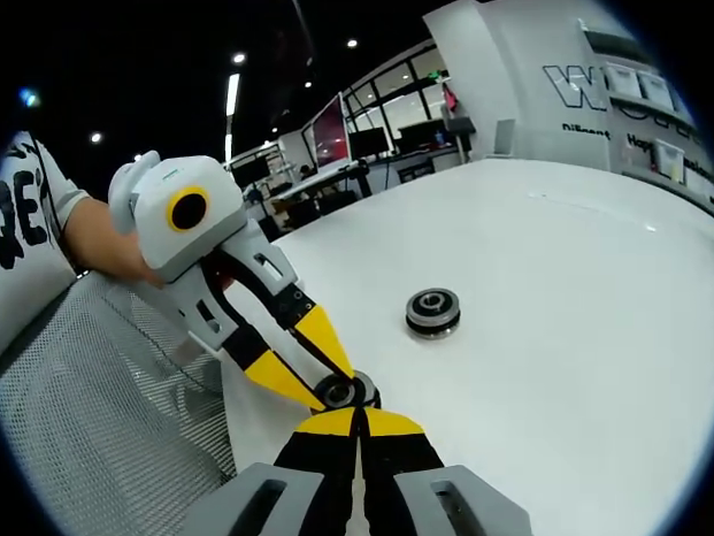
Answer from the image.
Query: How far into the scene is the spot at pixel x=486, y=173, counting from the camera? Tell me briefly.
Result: Around 649 mm.
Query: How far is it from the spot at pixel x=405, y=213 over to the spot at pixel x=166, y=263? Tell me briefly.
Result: About 424 mm apart.
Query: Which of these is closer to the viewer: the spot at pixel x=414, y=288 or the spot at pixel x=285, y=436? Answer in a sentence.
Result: The closer one is the spot at pixel x=285, y=436.
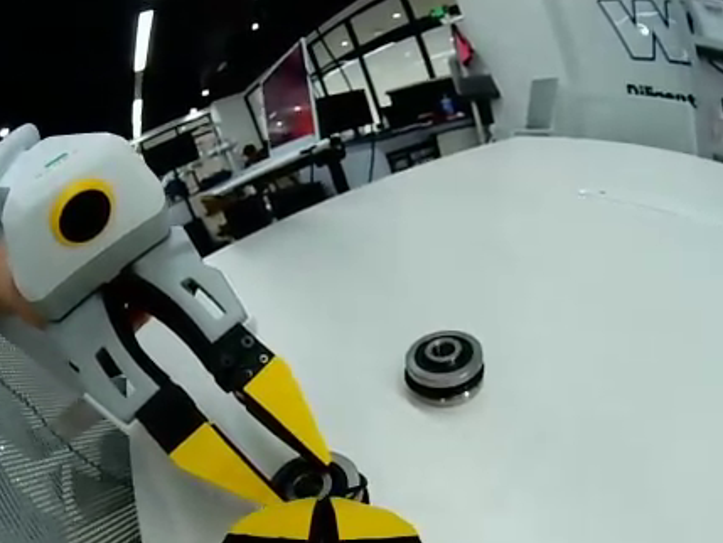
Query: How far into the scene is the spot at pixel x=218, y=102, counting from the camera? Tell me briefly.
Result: Around 4712 mm.
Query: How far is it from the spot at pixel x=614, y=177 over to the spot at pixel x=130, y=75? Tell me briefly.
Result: About 4453 mm apart.
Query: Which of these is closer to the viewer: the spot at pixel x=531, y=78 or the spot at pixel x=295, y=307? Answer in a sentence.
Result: The closer one is the spot at pixel x=295, y=307.
